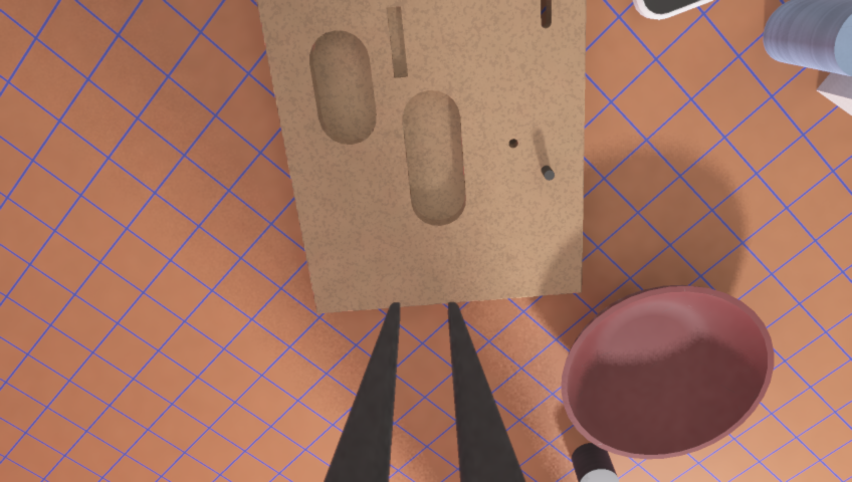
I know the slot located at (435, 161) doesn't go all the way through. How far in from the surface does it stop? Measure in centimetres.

0.8 centimeters.

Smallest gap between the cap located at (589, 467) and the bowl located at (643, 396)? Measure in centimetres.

2.1 centimeters.

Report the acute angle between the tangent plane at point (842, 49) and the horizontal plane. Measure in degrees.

0 deg.

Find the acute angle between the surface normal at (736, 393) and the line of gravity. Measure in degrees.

59 deg.

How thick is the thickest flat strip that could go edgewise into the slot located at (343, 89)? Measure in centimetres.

2.6 centimeters.

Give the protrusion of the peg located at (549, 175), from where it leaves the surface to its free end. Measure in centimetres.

0.8 centimeters.

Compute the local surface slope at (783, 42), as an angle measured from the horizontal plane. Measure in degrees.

90 deg.

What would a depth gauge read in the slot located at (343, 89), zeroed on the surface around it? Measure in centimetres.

0.9 centimeters.

